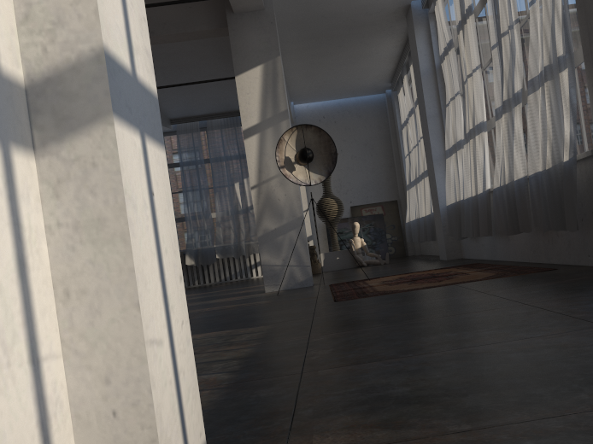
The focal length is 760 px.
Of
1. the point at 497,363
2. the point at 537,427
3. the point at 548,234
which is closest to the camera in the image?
the point at 537,427

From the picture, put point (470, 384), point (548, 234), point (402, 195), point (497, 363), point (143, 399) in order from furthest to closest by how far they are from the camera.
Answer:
point (402, 195), point (548, 234), point (497, 363), point (470, 384), point (143, 399)

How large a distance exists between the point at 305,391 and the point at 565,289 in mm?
2384

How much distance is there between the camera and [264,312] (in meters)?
5.99

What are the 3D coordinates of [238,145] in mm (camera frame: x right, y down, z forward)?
(-1345, -1802, 18173)

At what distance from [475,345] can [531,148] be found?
3992 millimetres

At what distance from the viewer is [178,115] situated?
705 inches

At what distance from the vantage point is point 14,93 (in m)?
1.26

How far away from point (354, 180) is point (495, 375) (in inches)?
643

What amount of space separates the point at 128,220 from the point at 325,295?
582 centimetres

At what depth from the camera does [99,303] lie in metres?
1.29

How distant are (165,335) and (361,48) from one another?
12895 millimetres

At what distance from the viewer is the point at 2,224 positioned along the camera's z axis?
1.14 meters

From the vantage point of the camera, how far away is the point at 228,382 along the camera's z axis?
268 cm

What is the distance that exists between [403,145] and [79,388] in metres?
15.7

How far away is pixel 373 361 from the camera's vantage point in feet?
8.67

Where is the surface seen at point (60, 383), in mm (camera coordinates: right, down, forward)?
(-378, 262, 1264)

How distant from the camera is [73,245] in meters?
1.30

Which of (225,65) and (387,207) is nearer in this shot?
(225,65)

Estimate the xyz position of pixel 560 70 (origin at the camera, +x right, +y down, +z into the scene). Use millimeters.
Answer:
(1972, -1138, 5513)

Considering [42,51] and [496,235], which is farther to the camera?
[496,235]

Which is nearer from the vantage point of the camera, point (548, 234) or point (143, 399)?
point (143, 399)

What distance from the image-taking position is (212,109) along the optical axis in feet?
58.0
